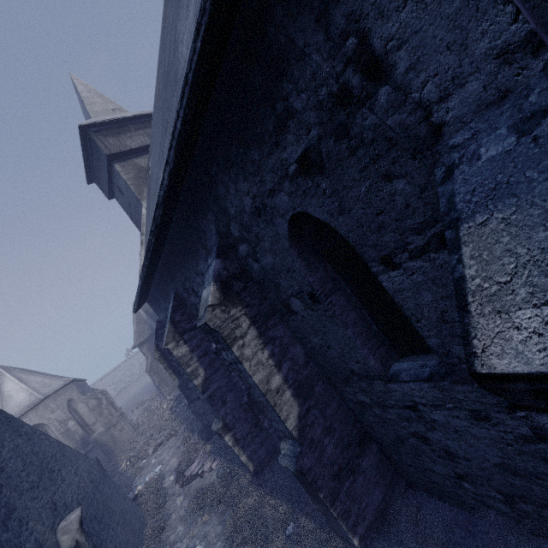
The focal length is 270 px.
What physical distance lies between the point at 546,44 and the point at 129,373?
87973 millimetres

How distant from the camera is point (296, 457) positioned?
4.51m

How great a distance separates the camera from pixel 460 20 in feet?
5.54

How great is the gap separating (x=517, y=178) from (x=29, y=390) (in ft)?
101

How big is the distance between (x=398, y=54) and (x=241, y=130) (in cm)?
190

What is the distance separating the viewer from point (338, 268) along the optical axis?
3.95 meters

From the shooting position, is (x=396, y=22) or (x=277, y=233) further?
(x=277, y=233)

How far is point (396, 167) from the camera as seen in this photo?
2.38 metres

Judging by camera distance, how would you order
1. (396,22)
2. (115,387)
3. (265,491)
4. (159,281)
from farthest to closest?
(115,387) > (159,281) > (265,491) > (396,22)

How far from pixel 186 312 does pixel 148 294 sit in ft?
12.2

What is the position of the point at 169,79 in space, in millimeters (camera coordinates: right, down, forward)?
(-2318, -4305, 6055)

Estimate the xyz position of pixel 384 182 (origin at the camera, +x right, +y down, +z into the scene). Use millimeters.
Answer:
(1018, -837, 2516)

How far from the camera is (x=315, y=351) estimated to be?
491 cm

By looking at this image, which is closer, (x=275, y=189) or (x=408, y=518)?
(x=275, y=189)

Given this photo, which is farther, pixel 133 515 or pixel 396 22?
pixel 133 515

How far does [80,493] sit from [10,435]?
267 cm

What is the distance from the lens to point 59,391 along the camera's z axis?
895 inches

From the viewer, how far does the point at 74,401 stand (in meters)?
23.4

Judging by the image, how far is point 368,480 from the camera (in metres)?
4.95

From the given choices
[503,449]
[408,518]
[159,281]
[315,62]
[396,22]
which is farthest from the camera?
[159,281]

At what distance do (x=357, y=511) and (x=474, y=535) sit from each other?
66.4 inches

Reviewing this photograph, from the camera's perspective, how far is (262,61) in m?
2.69

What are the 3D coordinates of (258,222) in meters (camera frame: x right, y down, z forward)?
(-0.23, -0.77, 4.06)
